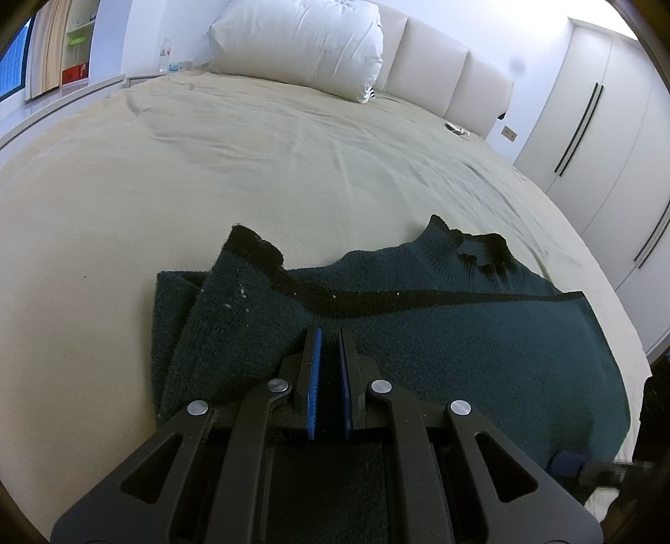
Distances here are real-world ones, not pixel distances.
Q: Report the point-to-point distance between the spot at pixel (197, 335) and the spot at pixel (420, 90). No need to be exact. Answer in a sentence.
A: The actual distance between the spot at pixel (197, 335) and the spot at pixel (420, 90) is close to 2017 millimeters.
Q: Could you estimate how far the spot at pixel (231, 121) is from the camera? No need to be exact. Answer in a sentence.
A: The spot at pixel (231, 121) lies at roughly 318 millimeters from the camera.
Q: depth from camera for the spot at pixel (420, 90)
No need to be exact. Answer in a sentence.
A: In this image, the depth of the spot at pixel (420, 90) is roughly 1441 millimeters.
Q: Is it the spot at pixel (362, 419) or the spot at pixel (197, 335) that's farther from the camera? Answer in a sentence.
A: In this photo, of the spot at pixel (362, 419) and the spot at pixel (197, 335), the more distant one is the spot at pixel (197, 335).
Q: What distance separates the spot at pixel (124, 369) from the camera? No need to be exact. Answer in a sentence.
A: The camera is separated from the spot at pixel (124, 369) by 86 millimeters.
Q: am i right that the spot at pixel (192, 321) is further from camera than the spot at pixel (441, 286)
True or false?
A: false
